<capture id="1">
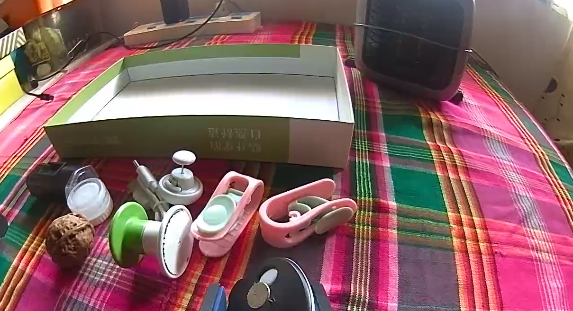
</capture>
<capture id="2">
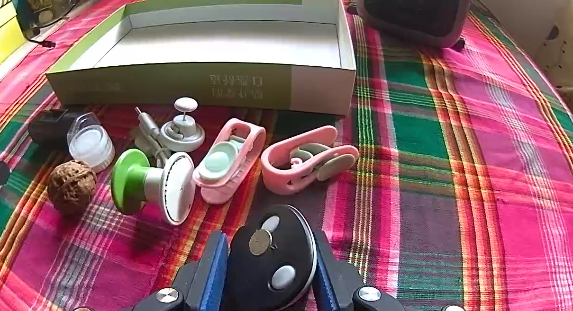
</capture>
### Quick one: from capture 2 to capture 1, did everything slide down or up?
Down.

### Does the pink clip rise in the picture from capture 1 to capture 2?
Yes.

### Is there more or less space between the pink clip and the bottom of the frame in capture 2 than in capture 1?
More.

